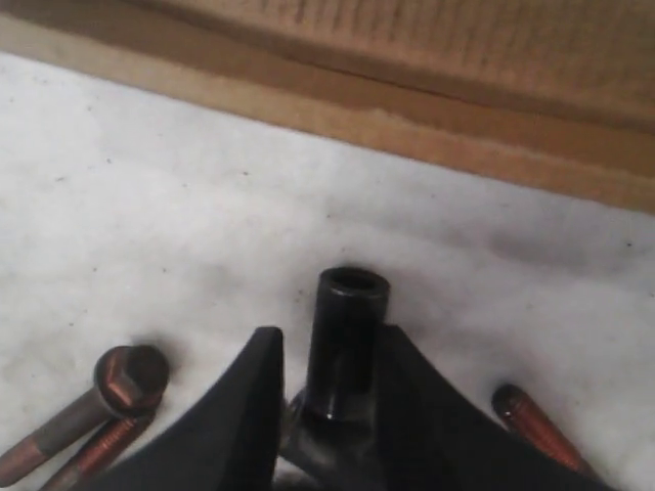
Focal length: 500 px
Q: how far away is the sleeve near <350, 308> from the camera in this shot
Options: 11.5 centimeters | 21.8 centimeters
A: 11.5 centimeters
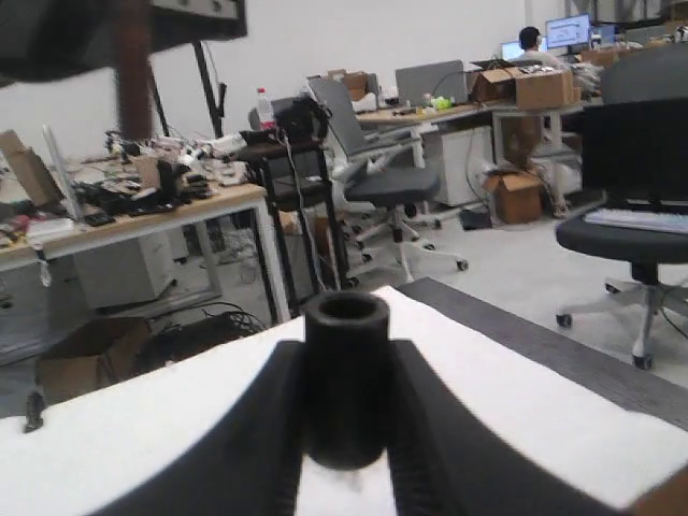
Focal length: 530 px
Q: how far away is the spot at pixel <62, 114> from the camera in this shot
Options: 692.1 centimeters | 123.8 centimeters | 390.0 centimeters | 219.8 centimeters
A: 390.0 centimeters
